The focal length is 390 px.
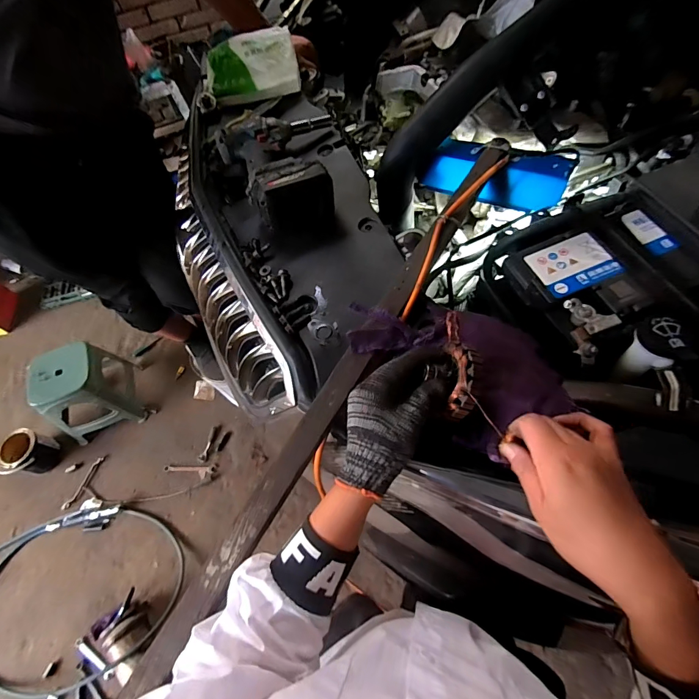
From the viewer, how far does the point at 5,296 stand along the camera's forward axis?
2.084m

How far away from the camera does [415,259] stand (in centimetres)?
52.5

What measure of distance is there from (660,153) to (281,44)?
2.318ft

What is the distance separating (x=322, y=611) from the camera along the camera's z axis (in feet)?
1.153

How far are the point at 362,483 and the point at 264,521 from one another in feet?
0.440

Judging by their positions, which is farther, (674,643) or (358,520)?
(358,520)

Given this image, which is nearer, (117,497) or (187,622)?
(187,622)

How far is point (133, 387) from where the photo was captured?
1746 millimetres

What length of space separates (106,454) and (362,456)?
5.605 feet

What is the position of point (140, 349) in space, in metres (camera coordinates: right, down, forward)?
(-1.020, -0.001, 1.885)

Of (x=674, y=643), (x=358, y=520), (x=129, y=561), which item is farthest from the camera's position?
(x=129, y=561)

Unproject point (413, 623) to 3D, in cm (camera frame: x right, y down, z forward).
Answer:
(6.0, 25.8, 36.2)

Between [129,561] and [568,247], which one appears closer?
[568,247]

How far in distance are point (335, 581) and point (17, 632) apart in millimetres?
1668

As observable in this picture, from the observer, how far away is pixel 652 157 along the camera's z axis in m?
0.642

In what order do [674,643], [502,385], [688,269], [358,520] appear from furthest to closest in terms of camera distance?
[688,269], [502,385], [358,520], [674,643]

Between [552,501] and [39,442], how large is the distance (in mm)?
1920

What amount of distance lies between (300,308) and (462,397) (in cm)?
26.6

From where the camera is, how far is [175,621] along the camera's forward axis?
377 mm

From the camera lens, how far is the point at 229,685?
0.896 feet

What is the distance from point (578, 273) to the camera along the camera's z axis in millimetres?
494

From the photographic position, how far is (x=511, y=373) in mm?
415

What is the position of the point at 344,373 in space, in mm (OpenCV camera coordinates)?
(-6, 29, 465)
